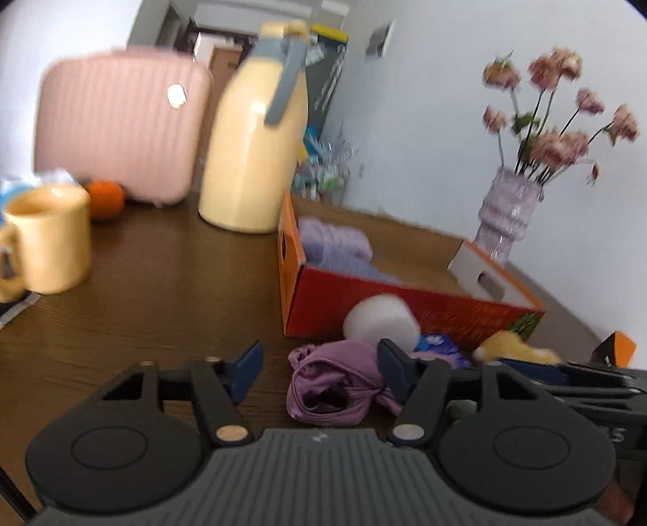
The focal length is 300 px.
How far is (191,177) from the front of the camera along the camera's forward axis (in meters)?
0.420

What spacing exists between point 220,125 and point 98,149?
7.80 inches

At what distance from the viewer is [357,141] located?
2.054m

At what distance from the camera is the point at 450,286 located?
0.471 metres

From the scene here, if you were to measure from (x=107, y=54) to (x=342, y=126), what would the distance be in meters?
2.320

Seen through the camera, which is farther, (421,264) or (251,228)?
(421,264)

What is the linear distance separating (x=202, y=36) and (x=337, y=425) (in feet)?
16.943

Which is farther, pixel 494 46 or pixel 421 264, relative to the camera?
pixel 494 46

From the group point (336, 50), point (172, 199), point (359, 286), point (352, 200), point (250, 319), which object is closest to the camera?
point (359, 286)

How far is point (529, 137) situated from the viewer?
48.6 centimetres

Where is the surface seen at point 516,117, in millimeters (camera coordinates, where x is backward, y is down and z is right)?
(-467, -313, 399)

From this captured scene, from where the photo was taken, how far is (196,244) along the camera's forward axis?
35.6 centimetres

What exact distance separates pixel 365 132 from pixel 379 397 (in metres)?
2.058

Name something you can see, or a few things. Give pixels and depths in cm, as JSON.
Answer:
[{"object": "purple cloth", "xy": [332, 384], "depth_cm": 17.6}]

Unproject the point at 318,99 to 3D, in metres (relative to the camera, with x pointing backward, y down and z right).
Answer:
(-2.702, -1.717, -0.036)

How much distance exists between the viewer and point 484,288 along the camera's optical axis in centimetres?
43.6

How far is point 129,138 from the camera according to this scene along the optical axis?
0.346 metres

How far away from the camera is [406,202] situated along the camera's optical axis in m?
1.442
